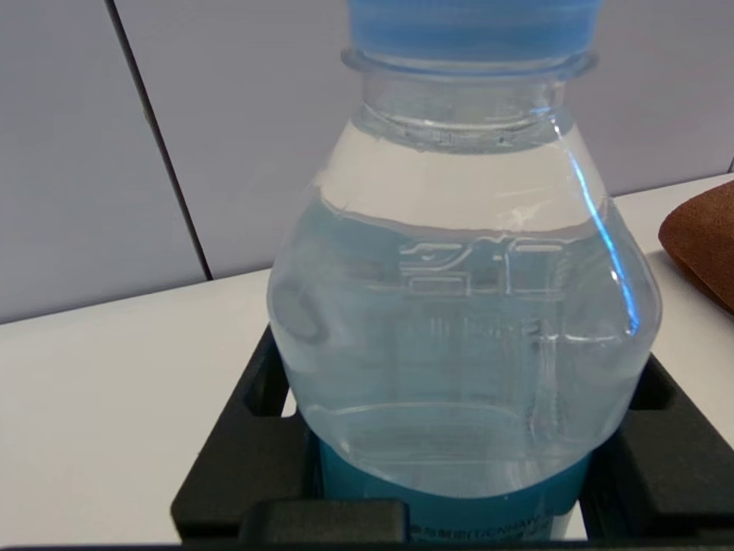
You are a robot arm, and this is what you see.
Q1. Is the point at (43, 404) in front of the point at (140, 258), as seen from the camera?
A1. Yes.

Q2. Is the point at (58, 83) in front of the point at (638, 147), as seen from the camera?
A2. Yes.

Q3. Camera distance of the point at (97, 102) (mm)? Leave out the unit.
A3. 251

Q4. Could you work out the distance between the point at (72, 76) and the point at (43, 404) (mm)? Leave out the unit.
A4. 160

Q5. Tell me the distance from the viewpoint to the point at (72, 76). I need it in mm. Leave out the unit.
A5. 242

